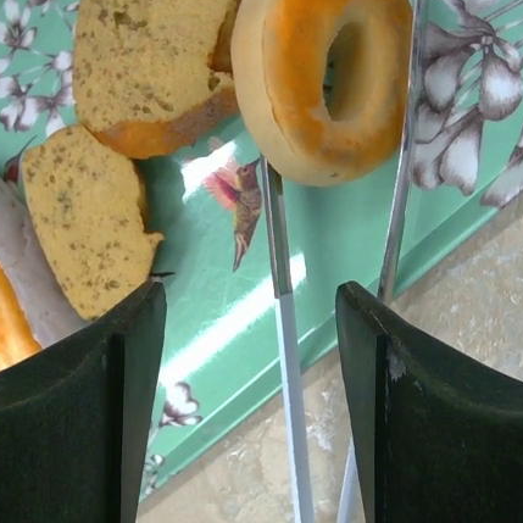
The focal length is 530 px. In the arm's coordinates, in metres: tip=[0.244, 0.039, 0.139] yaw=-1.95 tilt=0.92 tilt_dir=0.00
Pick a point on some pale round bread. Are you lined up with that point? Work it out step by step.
Pale round bread: at (323, 7)
Spot straight below the gripper: (362, 254)
Offset right in the picture ≈ 0.002 m
Offset up in the picture ≈ 0.099 m
Picture right, in the arm's axes = (cos(yaw), sin(yaw)) = (cos(-1.95), sin(-1.95)) = (-0.370, -0.929)
Picture up, in the arm's axes = (-sin(yaw), cos(yaw)) = (0.929, -0.370)
Move = offset right · picture right + offset up · picture up = 0.002 · (-0.370, -0.929) + 0.099 · (0.929, -0.370) = (0.091, -0.038) m
Goal = tip + move = (0.244, 0.039) + (0.091, -0.038) = (0.335, 0.001) m
Distance to move = √(0.091² + (-0.038)²) = 0.099 m
Lined up (within 0.02 m)? 0.099 ≥ 0.02, so no
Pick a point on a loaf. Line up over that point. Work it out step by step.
Loaf: at (15, 315)
Spot straight below the gripper: (362, 254)
Offset right in the picture ≈ -0.186 m
Offset up in the picture ≈ -0.036 m
Picture right, in the arm's axes = (cos(yaw), sin(yaw)) = (cos(-1.95), sin(-1.95)) = (-0.370, -0.929)
Picture up, in the arm's axes = (-sin(yaw), cos(yaw)) = (0.929, -0.370)
Move = offset right · picture right + offset up · picture up = -0.186 · (-0.370, -0.929) + (-0.036) · (0.929, -0.370) = (0.035, 0.186) m
Goal = tip + move = (0.244, 0.039) + (0.035, 0.186) = (0.279, 0.225) m
Distance to move = √(0.035² + 0.186²) = 0.189 m
Lined up to begin with (within 0.02 m)? 0.189 ≥ 0.02, so no
